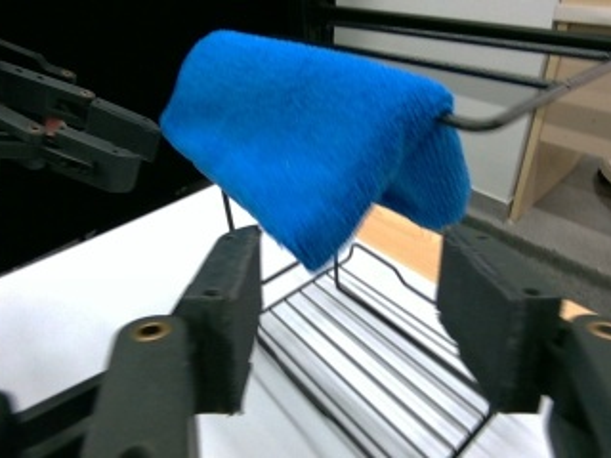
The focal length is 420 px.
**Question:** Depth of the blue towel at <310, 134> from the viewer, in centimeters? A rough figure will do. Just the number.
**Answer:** 16

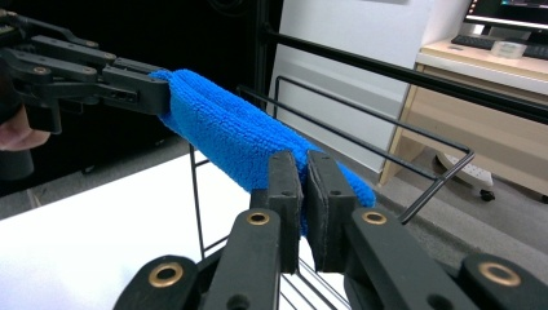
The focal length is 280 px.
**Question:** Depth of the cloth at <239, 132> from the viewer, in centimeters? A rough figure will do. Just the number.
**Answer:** 13

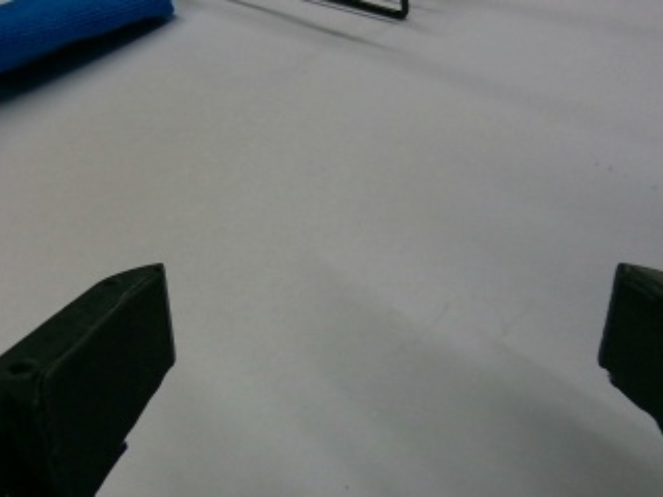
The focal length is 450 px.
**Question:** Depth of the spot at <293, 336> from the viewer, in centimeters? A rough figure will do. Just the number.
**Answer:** 15

